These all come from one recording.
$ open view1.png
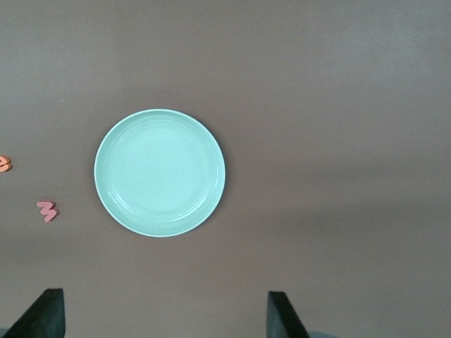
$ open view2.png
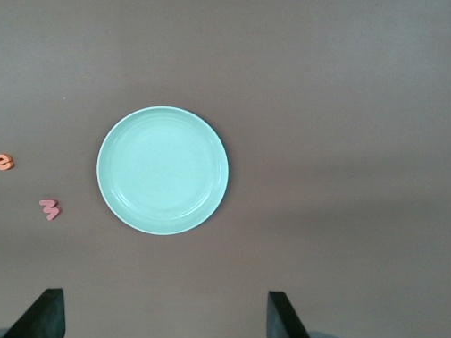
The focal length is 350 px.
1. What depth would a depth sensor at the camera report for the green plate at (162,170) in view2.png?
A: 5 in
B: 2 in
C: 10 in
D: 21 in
D
